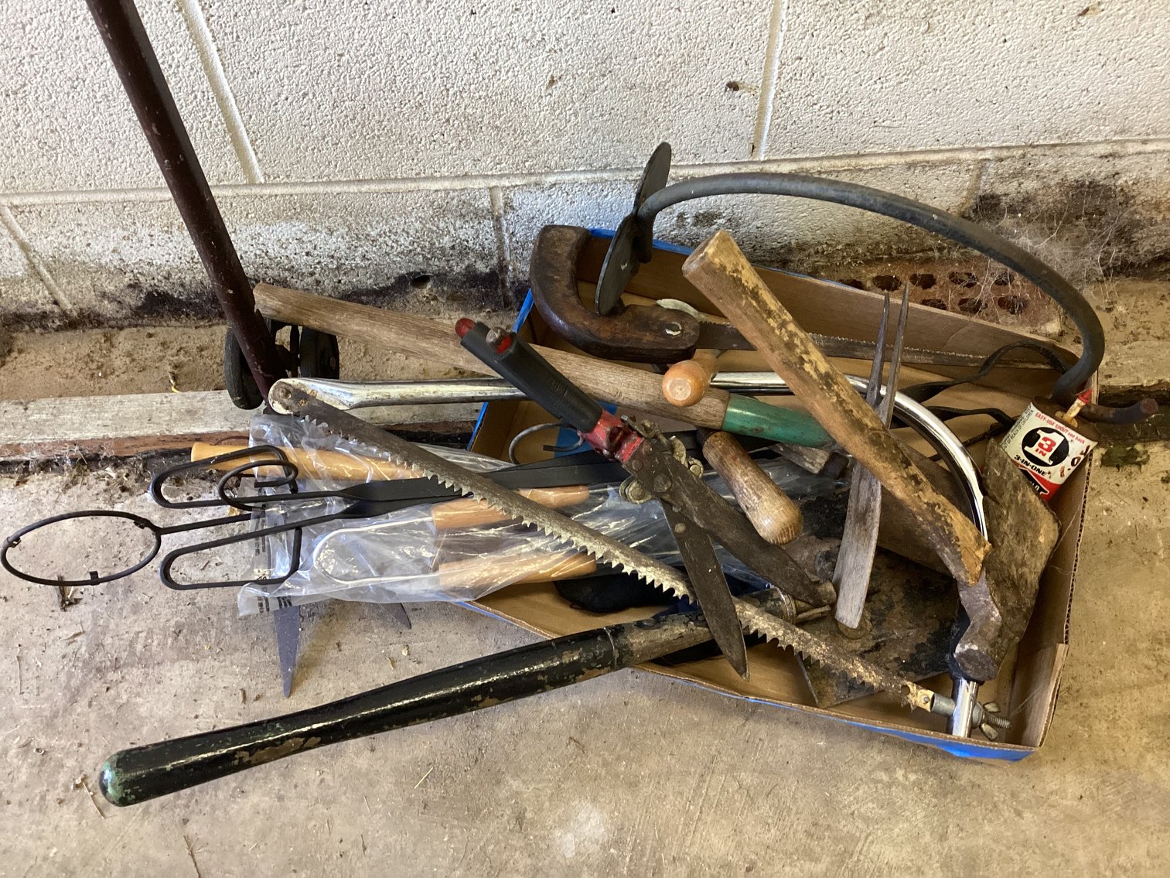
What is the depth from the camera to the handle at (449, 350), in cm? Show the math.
Opposite edges: (255, 296), (723, 413)
True size across the line of sight: about 39.1 cm
Size in the image = sqrt((723 - 255)^2 + (413 - 296)^2) = 482 px
Focal length: about 1050 px
Distance from the camera = focal length * true size / size in the image = 1050 * 39.1 / 482 = 85.2 cm
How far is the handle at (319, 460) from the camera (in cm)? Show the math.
Opposite edges: (190, 451), (422, 475)
True size across the line of sight: about 18.8 cm
Size in the image = sqrt((422 - 190)^2 + (475 - 451)^2) = 233 px
Distance from the camera = focal length * true size / size in the image = 1050 * 18.8 / 233 = 84.7 cm
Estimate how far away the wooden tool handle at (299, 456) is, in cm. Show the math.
Opposite edges: (190, 453), (422, 474)
True size across the line of sight: about 18.9 cm
Size in the image = sqrt((422 - 190)^2 + (474 - 453)^2) = 233 px
Distance from the camera = focal length * true size / size in the image = 1050 * 18.9 / 233 = 85.2 cm
